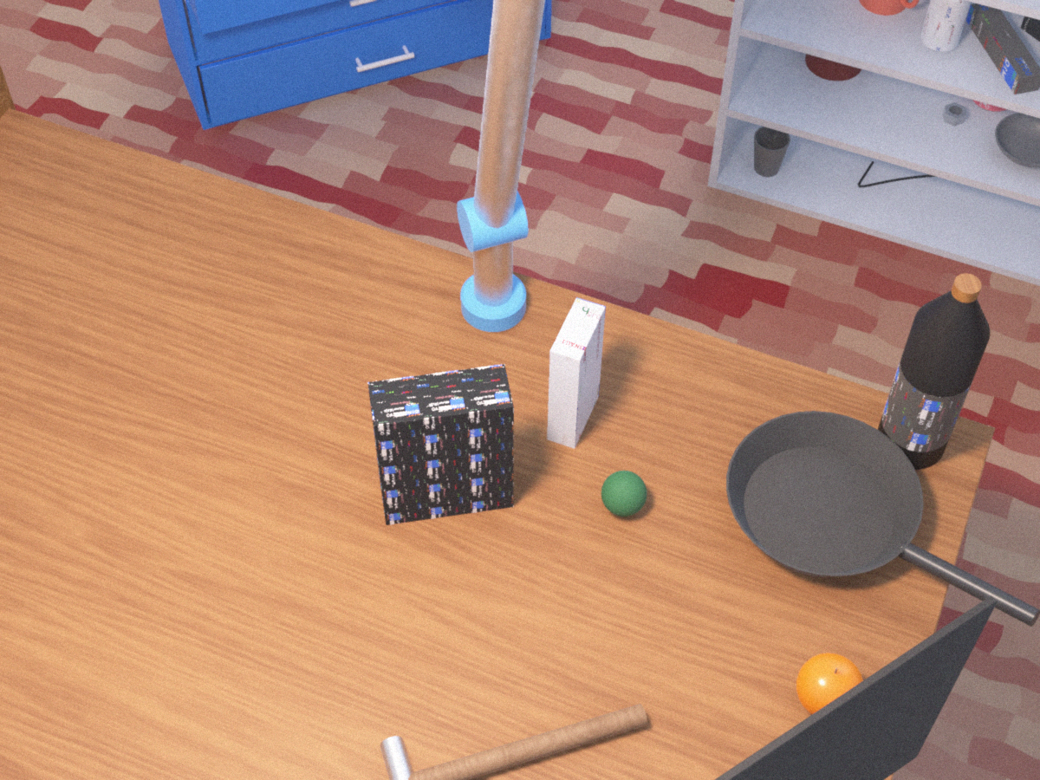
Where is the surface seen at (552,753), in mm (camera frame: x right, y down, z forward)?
(36, 404, 1718)

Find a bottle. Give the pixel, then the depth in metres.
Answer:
(936,373), 1.805 metres

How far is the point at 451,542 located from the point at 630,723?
323mm

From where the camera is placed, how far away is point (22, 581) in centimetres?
185.7

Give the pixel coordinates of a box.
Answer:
(444, 443)

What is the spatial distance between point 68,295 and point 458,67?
1.402 meters

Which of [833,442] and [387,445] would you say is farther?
[833,442]

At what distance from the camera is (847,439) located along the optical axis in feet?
6.441

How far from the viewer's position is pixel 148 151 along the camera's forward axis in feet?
10.357

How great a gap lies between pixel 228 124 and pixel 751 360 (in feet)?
5.080

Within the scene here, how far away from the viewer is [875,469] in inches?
76.81

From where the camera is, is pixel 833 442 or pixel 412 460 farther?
pixel 833 442

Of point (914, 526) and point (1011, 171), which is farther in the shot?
point (1011, 171)

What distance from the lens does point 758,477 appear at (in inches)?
76.71

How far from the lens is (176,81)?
3.283 m

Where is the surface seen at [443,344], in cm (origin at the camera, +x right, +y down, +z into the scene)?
(-10.3, -6.1, 207.8)

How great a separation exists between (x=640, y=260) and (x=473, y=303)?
96.7 centimetres

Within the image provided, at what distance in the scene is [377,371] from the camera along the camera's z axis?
2.050 meters

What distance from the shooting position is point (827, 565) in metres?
1.872
